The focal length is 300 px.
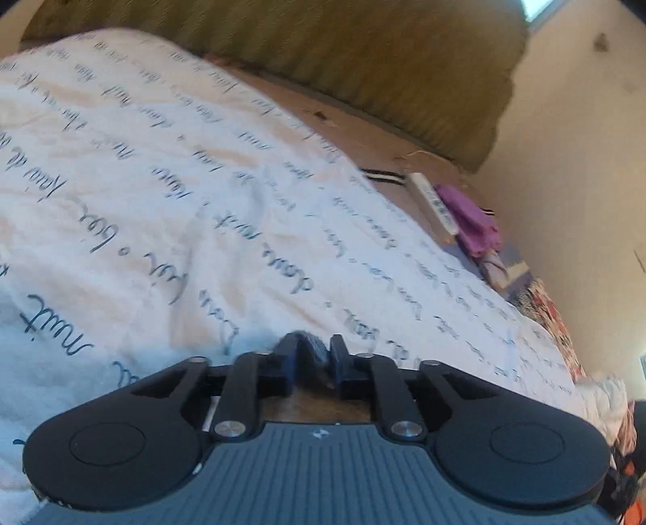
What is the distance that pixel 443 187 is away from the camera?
754mm

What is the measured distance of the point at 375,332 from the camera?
0.245 m

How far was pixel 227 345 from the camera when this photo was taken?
164 millimetres

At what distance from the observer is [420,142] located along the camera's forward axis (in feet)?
3.636

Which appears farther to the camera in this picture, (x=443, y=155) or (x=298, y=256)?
(x=443, y=155)

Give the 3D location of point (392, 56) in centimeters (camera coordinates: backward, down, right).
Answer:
(-66.6, -60.4, 20.6)

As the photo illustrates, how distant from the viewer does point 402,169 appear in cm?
70.4

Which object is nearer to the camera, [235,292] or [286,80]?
[235,292]

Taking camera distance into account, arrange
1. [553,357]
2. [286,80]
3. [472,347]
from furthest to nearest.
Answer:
[286,80]
[553,357]
[472,347]

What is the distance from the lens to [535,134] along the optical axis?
4.570ft

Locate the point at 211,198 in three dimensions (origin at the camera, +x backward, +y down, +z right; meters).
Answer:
(-0.214, -0.057, -0.081)

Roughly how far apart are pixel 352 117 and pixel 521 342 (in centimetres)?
68.9

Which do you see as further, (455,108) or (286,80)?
(455,108)

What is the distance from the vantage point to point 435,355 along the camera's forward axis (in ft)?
0.901

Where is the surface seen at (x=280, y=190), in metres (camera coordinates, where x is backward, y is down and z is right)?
(-0.267, -0.076, -0.035)

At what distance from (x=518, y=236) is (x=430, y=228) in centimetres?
137.3

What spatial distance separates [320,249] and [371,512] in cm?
22.8

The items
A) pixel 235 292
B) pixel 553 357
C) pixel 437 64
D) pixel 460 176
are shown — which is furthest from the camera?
pixel 460 176

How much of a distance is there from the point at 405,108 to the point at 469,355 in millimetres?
892

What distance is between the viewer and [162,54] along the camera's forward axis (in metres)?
0.276

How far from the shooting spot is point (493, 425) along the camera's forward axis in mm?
55

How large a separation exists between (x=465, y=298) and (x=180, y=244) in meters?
0.368

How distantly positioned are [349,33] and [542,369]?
0.864 meters
